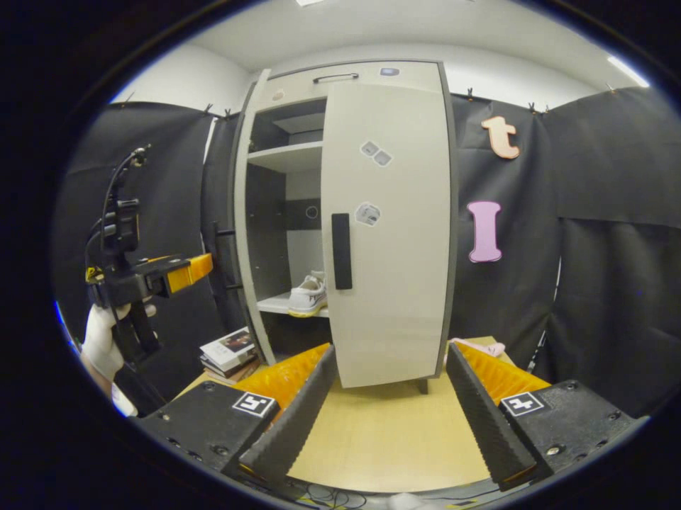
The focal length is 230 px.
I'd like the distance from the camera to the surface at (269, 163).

58.3 centimetres

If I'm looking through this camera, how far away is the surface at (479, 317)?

95.1 centimetres

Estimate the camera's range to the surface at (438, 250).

43.0 centimetres

